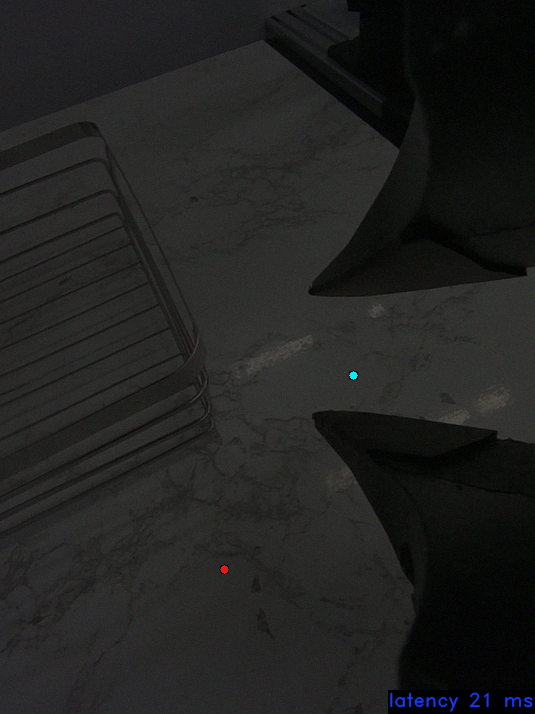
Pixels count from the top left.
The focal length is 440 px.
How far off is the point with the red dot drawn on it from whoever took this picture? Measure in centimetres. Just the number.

26.1

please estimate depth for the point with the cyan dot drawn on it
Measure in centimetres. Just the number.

32.4

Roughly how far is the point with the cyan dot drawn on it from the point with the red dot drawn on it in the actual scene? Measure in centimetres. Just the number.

15.8

